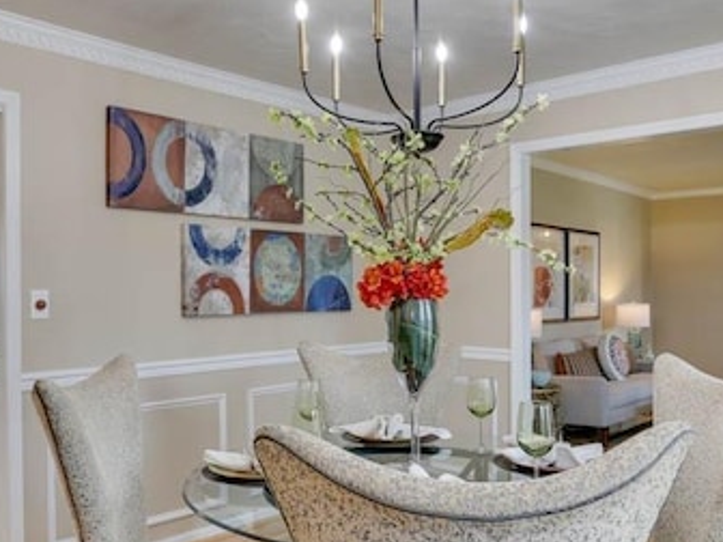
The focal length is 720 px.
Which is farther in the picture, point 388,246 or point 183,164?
point 183,164

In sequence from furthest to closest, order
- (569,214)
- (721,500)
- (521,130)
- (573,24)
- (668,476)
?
(569,214) → (521,130) → (573,24) → (721,500) → (668,476)

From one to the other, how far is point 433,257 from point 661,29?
1848mm

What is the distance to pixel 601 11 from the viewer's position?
2983 millimetres

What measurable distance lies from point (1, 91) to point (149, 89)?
2.32 ft

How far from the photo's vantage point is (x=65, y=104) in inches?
125

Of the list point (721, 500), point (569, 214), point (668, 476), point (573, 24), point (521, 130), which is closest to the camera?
point (668, 476)

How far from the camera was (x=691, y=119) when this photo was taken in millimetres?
3524

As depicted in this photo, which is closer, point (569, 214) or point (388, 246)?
point (388, 246)

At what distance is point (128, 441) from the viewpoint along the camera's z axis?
2036 millimetres

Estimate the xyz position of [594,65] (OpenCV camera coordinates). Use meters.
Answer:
(1.17, -1.03, 3.70)

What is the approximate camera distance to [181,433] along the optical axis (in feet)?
11.6

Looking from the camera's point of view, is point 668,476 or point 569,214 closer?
point 668,476

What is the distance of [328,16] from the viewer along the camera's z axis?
2.99 meters

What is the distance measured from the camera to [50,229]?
3.11 metres

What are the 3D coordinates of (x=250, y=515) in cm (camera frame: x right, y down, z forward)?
(-27, 60, 174)

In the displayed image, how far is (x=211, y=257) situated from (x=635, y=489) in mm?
2974

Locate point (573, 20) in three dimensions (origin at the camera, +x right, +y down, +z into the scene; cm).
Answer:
(88, -104, 308)

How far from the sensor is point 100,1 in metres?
2.81

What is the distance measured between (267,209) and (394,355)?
200cm

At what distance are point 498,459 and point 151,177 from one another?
7.09 ft

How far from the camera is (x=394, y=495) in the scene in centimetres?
95

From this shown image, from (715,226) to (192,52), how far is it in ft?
21.7
